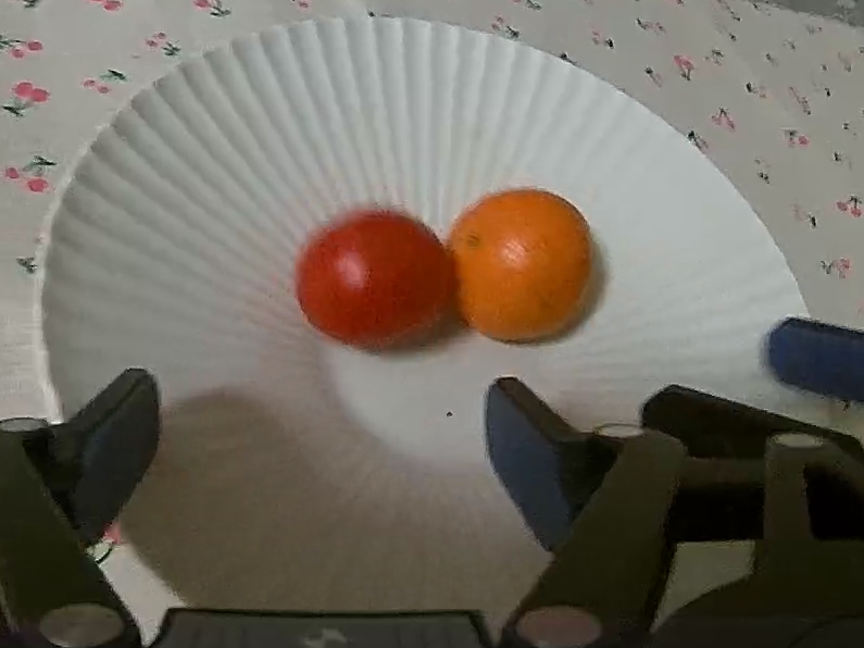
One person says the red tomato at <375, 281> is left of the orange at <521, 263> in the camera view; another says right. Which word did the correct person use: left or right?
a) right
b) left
b
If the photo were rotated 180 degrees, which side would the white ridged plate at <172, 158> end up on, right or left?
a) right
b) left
a
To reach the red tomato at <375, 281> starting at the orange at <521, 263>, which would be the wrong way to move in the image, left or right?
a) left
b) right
b
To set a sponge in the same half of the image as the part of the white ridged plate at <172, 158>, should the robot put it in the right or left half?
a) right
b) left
b
